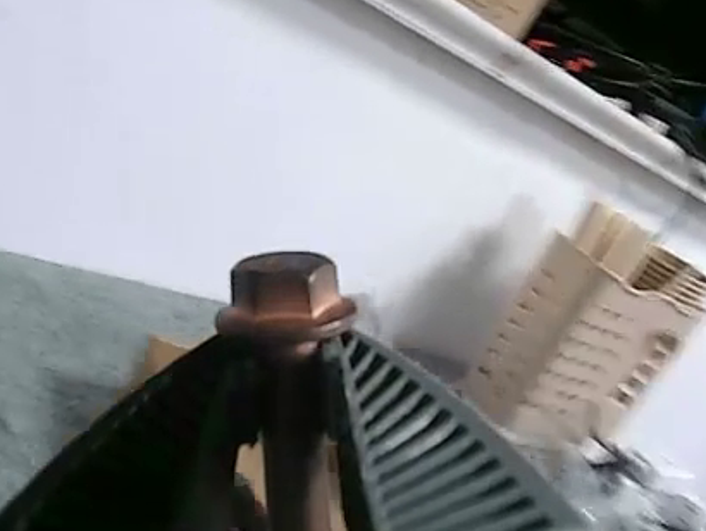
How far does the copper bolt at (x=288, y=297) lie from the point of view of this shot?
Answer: roughly 0.121 m
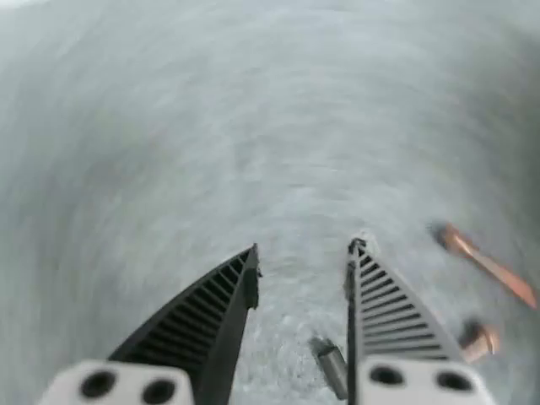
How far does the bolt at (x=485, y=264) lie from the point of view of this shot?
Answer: roughly 0.293 m
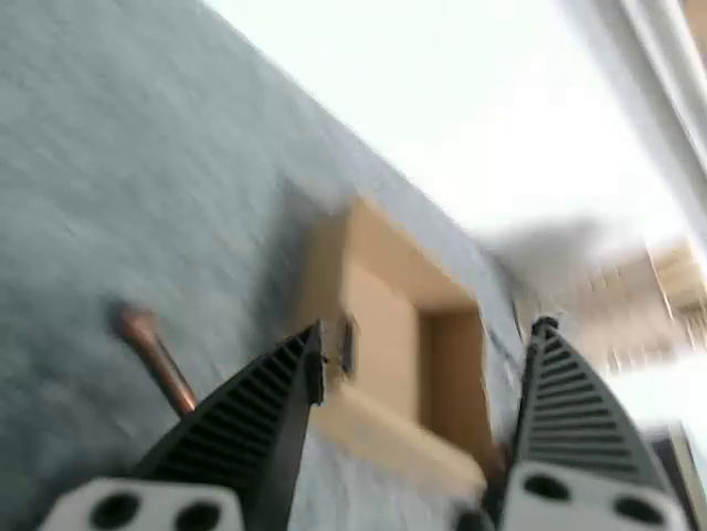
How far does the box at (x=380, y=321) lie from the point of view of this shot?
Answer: roughly 0.379 m
